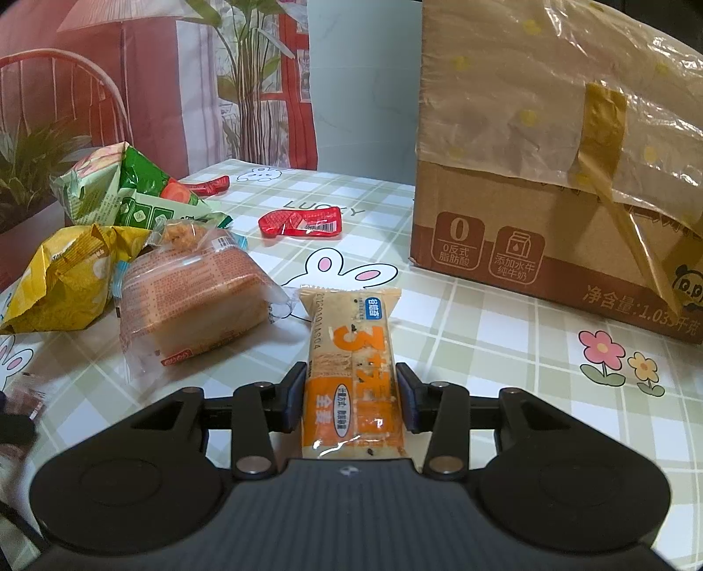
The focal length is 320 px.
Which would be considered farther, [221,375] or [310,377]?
[221,375]

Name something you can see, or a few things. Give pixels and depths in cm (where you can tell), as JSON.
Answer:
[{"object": "wrapped cake", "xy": [193, 298], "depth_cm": 16.4}, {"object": "red wrapper", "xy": [301, 223], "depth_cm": 30.6}, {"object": "orange-and-white bar", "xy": [351, 373], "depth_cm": 12.3}, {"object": "crumpled yellow bag", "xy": [65, 281]}, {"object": "taped cardboard box", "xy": [549, 175], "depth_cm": 16.8}, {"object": "tabletop", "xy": [505, 351], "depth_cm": 18.2}]

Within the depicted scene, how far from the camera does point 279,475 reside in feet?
0.175

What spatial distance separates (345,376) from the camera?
122 mm

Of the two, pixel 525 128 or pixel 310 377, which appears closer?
pixel 310 377

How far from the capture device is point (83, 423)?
5.26 inches

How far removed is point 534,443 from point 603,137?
0.184 meters

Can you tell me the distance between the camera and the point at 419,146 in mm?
201

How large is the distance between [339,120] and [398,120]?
0.243 metres

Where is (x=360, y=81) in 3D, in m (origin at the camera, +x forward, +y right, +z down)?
(1.010, 0.040, -0.742)

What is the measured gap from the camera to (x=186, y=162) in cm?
52.9

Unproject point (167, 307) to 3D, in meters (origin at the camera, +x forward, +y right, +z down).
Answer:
(0.159, -0.099, 0.010)

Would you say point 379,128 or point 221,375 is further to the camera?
point 379,128

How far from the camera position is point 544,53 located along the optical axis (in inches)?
4.97

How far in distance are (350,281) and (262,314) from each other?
0.075 m

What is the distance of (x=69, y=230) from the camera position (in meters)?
0.162

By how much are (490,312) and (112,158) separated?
317mm

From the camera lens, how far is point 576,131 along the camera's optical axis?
0.144 m
